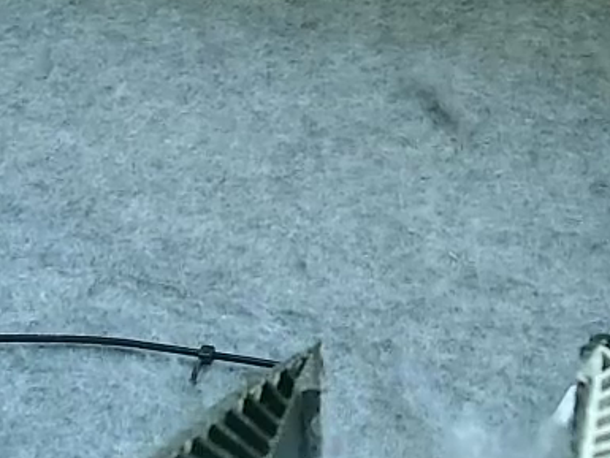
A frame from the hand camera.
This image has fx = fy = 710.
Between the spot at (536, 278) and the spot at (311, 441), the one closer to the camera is the spot at (311, 441).
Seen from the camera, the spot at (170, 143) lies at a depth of 27.4 centimetres.
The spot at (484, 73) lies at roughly 28.8 centimetres from the camera.
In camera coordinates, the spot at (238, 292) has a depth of 23.6 centimetres.
